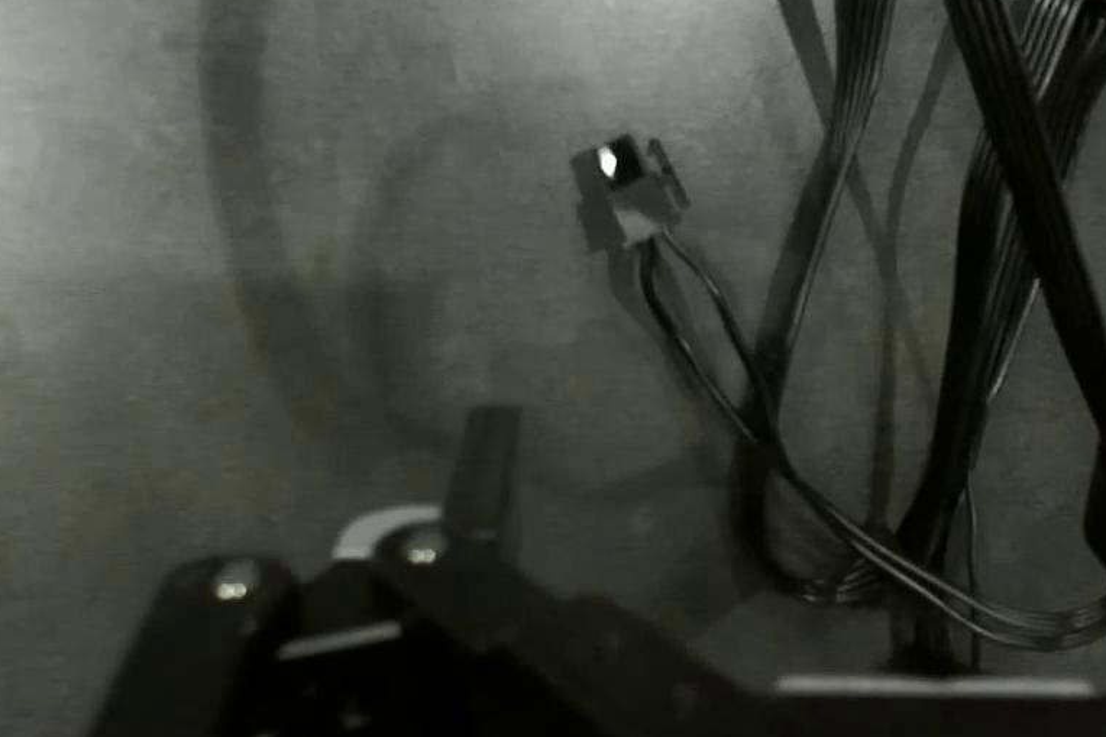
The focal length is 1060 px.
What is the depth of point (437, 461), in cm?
22.7
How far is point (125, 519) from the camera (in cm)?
21.3
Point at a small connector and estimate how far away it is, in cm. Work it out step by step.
Location: (631, 207)
Edges: (605, 143), (646, 240)
Apparent size = sqrt((646 - 605)^2 + (240 - 143)^2) = 105 px
Actual size: about 2.2 cm
Depth = focal length * actual size / apparent size = 1060 * 2.2 / 105 = 22.2 cm
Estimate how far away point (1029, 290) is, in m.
0.247
